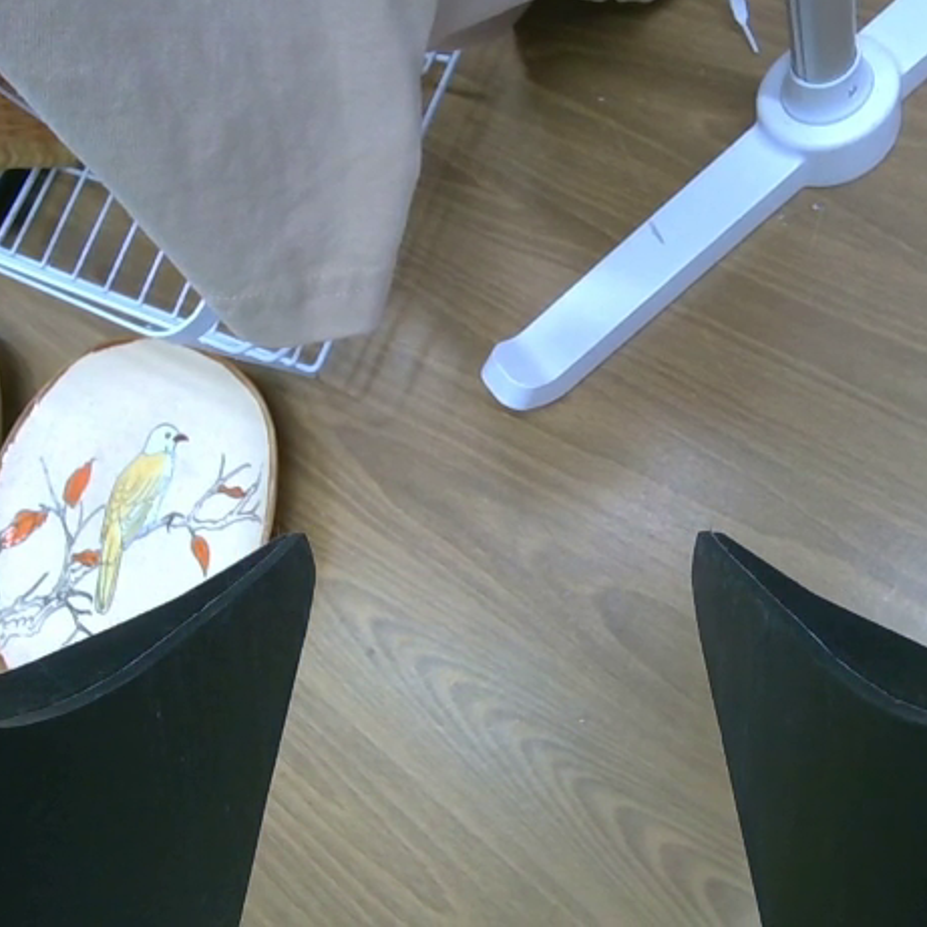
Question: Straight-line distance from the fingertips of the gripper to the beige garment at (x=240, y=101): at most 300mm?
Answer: yes

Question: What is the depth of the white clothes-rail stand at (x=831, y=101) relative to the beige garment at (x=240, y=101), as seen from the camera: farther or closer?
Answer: farther

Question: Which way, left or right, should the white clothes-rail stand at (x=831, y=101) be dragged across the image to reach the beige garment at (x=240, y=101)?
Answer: left

